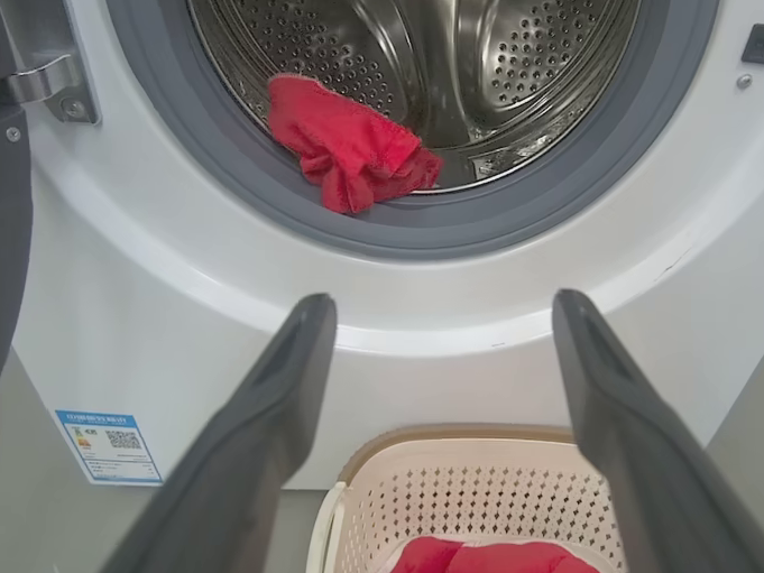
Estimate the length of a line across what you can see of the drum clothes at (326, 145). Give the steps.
Actual size ≈ 12.1 cm
Edges: (268, 114), (412, 192)
Size in pixels = √((412 - 268)² + (192 - 114)²) = 164 px
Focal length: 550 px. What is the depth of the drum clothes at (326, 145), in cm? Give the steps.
Distance = focal length · actual size / size in pixels = 550 · 12.1 / 164 = 40.6 cm
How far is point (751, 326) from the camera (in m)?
0.412
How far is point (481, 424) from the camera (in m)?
0.497
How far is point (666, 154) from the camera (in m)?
0.359
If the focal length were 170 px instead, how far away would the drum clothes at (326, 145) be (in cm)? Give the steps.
Distance = focal length · actual size / size in pixels = 170 · 12.1 / 164 = 12.5 cm
